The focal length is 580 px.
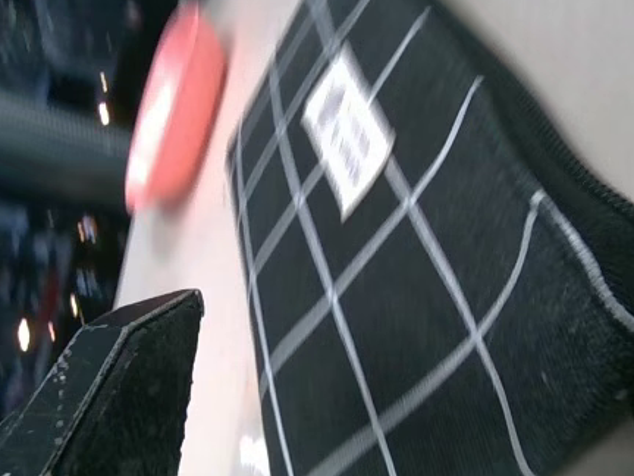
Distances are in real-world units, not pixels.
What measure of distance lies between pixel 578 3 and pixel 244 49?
294 mm

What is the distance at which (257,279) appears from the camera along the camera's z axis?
0.184 metres

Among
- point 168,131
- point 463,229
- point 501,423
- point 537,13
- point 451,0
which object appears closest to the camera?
point 501,423

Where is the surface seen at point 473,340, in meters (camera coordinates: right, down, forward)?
(0.027, 0.017, 0.097)

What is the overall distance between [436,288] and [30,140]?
0.811 meters

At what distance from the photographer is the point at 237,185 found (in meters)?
0.230

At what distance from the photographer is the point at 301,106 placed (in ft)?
0.633

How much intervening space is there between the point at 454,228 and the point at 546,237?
27 mm

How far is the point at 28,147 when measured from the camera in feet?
2.625

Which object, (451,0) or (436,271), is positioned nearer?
(436,271)

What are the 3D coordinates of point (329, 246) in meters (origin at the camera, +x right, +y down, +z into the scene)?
(0.004, 0.002, 0.155)

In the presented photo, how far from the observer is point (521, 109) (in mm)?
116

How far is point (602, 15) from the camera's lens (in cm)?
11.6

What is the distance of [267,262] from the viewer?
0.180 metres

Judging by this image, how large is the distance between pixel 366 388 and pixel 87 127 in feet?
2.596

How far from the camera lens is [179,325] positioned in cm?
9.1

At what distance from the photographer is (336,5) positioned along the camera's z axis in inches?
7.71

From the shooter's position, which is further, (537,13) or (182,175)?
(182,175)

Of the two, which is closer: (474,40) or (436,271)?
(436,271)

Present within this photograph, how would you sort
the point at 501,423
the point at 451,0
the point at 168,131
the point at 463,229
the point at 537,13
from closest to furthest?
1. the point at 501,423
2. the point at 463,229
3. the point at 537,13
4. the point at 451,0
5. the point at 168,131

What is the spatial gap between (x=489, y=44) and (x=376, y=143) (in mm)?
36

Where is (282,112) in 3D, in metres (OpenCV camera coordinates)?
(-0.011, -0.043, 0.205)

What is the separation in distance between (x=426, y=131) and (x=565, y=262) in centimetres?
5.8
